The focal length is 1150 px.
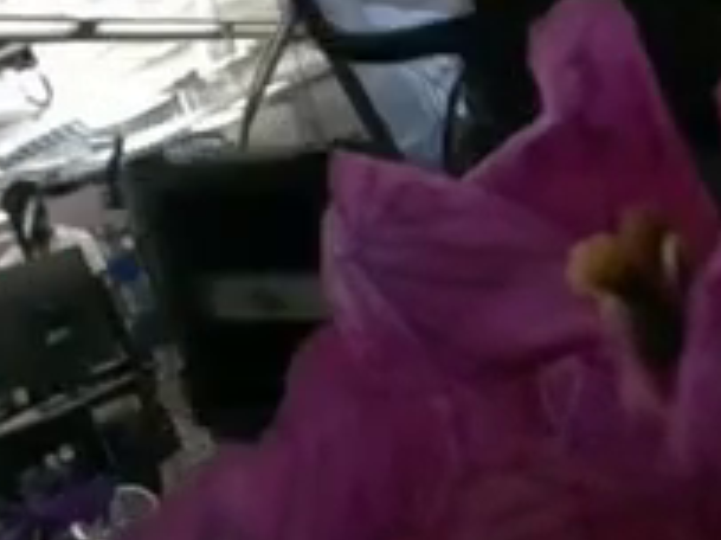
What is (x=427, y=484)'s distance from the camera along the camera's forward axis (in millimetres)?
69

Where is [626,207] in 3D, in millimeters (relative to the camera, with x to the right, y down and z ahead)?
(18, -4, 77)

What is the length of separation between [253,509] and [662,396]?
2.5 cm

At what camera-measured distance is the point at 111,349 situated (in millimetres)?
4327

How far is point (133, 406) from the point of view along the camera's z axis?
4.450m

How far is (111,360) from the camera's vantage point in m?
4.316

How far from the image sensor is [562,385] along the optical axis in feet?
0.237

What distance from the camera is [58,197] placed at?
542.1cm

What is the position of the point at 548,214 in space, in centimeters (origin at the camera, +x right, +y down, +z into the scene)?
(1.3, -0.4, 7.9)

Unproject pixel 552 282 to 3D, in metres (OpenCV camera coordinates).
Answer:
(0.013, 0.001, 0.076)

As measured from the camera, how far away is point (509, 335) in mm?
74

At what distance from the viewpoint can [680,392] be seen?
69 mm

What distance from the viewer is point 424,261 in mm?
79
